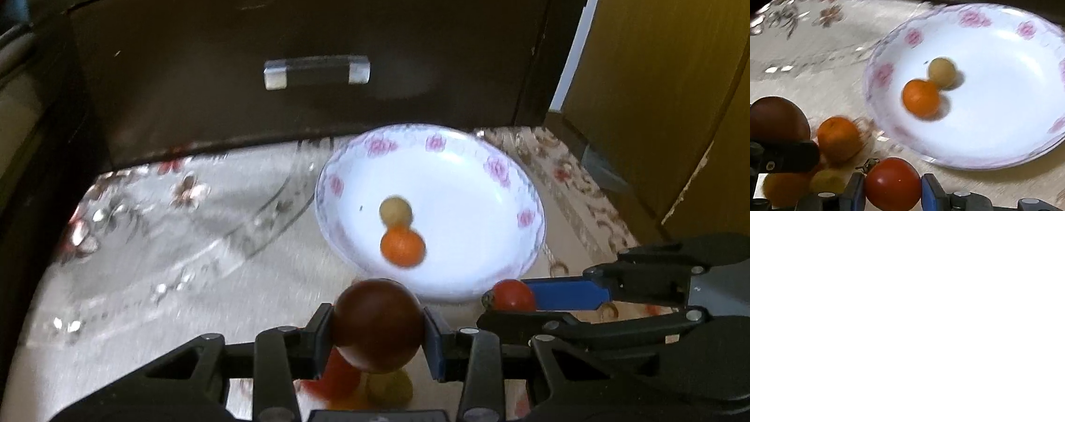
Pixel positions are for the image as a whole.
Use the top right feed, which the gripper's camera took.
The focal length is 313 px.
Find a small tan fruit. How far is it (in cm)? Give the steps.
Location: (941, 71)
Edges: (931, 62), (954, 82)
Size in pixels = √((954 - 931)² + (82 - 62)²) = 30 px
Actual size ≈ 2.5 cm
Depth = focal length · actual size / size in pixels = 313 · 2.5 / 30 = 26.1 cm
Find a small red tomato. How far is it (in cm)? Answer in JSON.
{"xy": [892, 184], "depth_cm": 13.2}
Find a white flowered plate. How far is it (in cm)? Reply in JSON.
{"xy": [1020, 43], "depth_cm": 27.6}
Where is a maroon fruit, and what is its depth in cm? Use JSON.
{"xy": [775, 119], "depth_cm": 16.6}
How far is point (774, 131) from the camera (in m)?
0.165
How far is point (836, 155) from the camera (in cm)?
23.0
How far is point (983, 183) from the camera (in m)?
0.210
